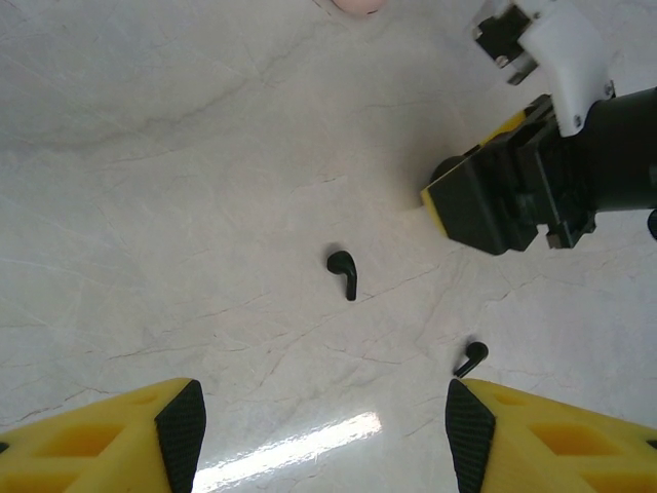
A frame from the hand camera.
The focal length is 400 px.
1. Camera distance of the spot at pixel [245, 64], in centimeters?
23.6 centimeters
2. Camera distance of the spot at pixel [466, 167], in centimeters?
21.4 centimeters
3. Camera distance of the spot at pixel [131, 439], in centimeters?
6.3 centimeters
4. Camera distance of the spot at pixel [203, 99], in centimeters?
22.4 centimeters
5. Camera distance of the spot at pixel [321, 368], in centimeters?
24.7 centimeters
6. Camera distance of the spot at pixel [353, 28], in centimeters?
27.0 centimeters
